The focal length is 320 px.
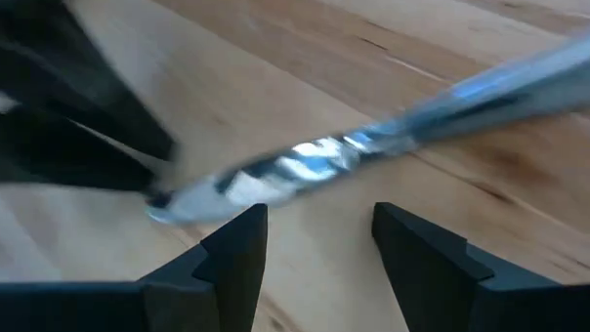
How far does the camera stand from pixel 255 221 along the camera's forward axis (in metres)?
0.086

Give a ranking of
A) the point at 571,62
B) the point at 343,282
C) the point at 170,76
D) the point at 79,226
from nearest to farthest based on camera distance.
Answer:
the point at 571,62 < the point at 343,282 < the point at 170,76 < the point at 79,226

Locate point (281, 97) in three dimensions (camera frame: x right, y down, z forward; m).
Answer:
(-0.005, -0.024, 0.111)

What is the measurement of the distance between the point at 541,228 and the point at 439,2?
6.7 cm

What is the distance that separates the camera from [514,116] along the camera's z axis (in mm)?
83

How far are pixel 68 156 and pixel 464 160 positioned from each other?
0.134 metres

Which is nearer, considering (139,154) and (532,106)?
(532,106)

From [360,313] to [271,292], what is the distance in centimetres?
3.4

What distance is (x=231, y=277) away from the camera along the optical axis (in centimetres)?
6.2

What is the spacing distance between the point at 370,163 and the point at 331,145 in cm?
1.4

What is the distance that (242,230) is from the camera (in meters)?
0.080

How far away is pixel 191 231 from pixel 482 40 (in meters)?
0.122

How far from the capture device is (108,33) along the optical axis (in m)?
0.147

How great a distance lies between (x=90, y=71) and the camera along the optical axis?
0.369 feet

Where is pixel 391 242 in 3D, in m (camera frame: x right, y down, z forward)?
(0.028, 0.023, 0.093)

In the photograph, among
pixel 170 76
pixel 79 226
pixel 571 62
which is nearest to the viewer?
pixel 571 62

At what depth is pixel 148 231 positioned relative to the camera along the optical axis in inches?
5.64

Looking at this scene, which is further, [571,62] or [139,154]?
[139,154]

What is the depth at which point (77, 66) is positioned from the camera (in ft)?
0.363

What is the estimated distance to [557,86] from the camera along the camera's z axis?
78mm

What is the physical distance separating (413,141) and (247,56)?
66mm

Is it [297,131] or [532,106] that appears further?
[297,131]

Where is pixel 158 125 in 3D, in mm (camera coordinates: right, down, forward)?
(-54, -16, 125)
